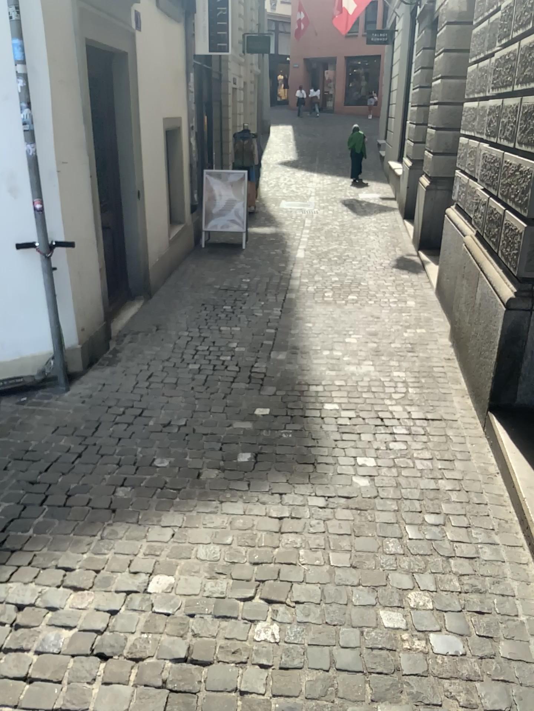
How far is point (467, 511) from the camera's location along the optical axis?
2.74 meters

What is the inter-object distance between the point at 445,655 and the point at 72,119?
357 cm

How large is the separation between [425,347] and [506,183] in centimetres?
160

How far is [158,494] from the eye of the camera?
2.83 meters

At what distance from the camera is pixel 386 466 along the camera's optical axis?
123 inches

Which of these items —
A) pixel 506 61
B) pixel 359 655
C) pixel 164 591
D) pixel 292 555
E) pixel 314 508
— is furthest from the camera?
pixel 506 61

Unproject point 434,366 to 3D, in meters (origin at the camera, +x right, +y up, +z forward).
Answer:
(1.29, -0.14, 4.56)

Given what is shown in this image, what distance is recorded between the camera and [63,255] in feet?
12.5

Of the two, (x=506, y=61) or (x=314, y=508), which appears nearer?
(x=314, y=508)

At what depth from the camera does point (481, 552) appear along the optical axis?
8.07 ft

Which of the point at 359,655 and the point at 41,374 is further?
the point at 41,374

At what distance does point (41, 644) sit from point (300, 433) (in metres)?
1.87

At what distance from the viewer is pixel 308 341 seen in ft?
16.4

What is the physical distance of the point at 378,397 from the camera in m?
3.99

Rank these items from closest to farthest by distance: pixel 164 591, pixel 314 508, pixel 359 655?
pixel 359 655
pixel 164 591
pixel 314 508

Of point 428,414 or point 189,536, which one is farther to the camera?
point 428,414

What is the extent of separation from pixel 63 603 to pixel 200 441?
1357 mm

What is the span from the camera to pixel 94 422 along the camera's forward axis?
3539 mm

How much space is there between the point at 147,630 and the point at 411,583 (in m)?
0.99

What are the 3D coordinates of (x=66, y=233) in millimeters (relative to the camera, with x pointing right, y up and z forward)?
(-1276, 734, 3818)

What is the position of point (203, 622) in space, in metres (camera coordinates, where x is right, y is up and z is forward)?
(-0.22, -0.95, 2.05)

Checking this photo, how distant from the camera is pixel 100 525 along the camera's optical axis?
101 inches

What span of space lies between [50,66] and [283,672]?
3396mm
